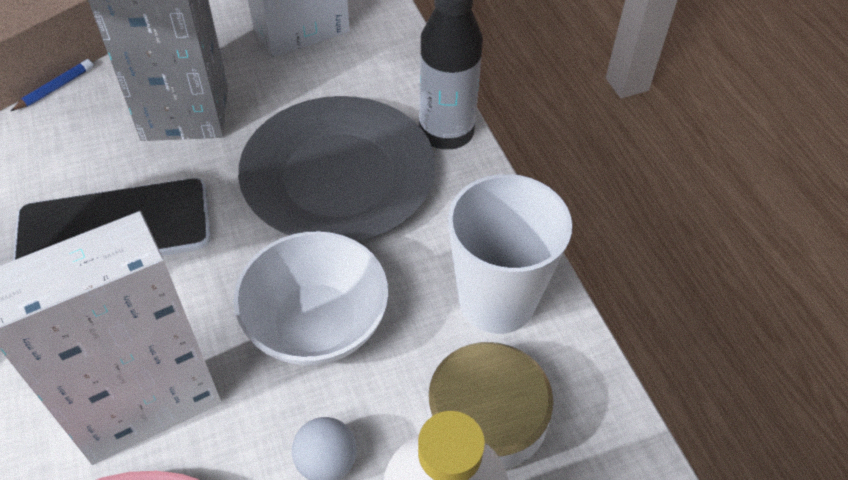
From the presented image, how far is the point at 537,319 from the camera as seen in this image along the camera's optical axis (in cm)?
63.9

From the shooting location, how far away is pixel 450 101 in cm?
69.6

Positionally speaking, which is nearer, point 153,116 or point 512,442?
point 512,442

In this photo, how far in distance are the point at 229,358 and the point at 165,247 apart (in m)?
0.114

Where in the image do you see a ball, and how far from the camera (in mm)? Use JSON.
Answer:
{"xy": [324, 449], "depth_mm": 531}

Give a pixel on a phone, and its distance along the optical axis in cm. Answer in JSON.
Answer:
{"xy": [158, 203], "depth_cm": 69.1}

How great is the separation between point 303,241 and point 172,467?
0.187 m

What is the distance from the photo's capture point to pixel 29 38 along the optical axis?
0.740 m

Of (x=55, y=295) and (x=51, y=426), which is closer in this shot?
(x=55, y=295)

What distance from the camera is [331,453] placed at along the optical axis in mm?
531

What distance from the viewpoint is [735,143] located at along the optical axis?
196.1 centimetres

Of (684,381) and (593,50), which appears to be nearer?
(684,381)

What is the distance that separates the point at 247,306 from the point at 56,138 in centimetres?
27.5

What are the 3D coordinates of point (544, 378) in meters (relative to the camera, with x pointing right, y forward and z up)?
(0.083, 0.571, -0.095)

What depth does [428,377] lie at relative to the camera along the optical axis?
0.608 meters

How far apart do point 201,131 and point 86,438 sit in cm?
30.2

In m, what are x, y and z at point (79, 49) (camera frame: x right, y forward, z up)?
(-0.324, 0.784, 0.179)

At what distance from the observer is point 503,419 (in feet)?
1.810

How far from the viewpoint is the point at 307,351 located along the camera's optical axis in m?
0.615
